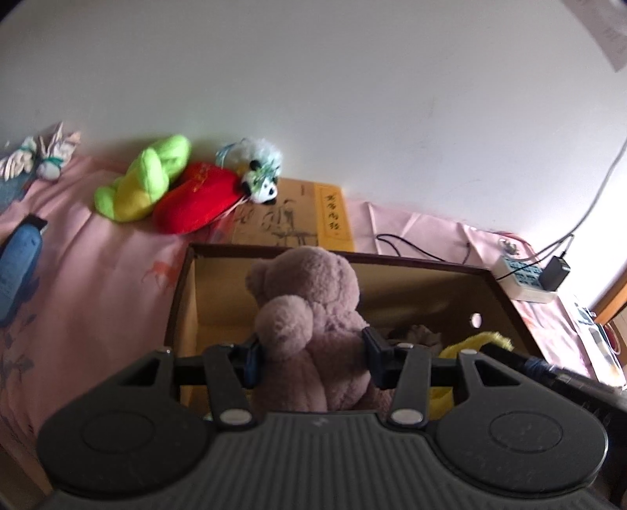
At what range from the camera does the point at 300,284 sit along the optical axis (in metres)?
0.14

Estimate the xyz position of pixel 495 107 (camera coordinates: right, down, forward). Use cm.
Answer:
(33.7, -30.1, 44.3)

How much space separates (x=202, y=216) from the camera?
0.37 m

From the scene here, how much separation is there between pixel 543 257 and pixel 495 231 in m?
0.23

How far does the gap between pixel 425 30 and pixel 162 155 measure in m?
0.47

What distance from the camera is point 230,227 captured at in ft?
1.30

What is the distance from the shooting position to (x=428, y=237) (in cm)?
53.7

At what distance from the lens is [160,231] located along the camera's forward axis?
37.0cm

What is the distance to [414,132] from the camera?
483 mm

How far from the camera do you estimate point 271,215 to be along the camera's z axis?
43.6 centimetres

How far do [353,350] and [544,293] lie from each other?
1.809 ft

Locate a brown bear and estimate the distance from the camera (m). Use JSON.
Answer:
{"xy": [314, 314], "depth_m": 0.131}

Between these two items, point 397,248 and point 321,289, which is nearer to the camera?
point 321,289

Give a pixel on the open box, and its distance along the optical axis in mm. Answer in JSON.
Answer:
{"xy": [506, 298], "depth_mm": 277}

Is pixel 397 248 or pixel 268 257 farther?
pixel 397 248

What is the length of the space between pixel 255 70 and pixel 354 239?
1.062ft

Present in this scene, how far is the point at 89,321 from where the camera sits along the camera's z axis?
24.0 centimetres

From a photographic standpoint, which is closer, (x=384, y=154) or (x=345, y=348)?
(x=345, y=348)

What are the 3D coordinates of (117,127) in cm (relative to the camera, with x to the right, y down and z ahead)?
(-38.9, -25.0, 40.5)
